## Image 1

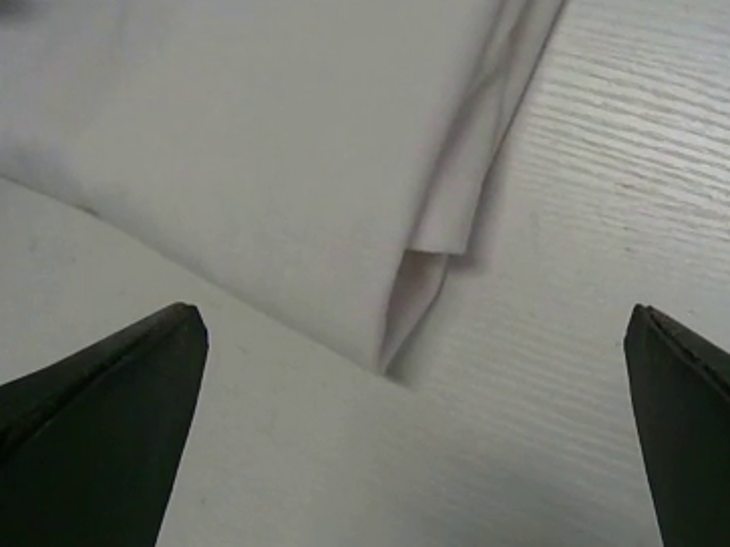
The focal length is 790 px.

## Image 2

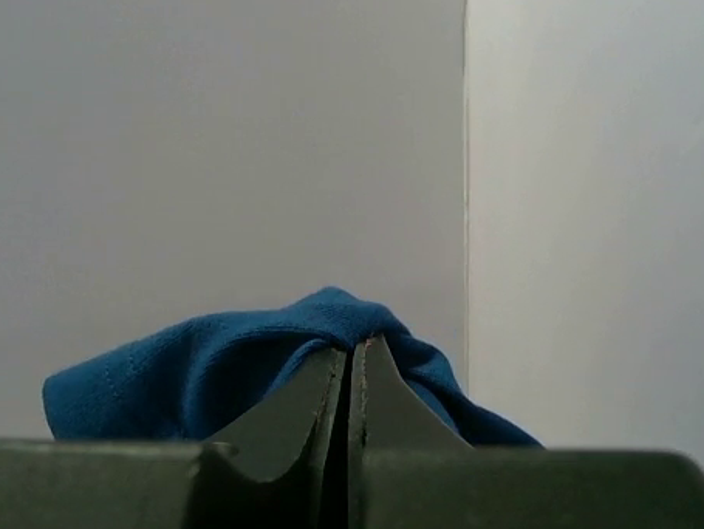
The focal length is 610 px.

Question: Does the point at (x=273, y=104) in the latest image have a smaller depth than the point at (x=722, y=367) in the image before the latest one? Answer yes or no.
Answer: No

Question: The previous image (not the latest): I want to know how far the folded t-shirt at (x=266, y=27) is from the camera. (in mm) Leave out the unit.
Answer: 322

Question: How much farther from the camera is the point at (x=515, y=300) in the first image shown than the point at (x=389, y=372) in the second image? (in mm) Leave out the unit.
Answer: 158

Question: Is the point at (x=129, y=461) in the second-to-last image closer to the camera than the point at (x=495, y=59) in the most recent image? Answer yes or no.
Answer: Yes

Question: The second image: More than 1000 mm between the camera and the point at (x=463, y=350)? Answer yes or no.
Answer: No

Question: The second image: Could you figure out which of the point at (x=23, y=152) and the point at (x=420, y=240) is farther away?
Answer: point at (x=420, y=240)

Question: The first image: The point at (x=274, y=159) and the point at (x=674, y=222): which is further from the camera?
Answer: point at (x=274, y=159)

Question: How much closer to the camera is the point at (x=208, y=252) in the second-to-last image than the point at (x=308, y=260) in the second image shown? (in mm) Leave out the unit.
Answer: 69

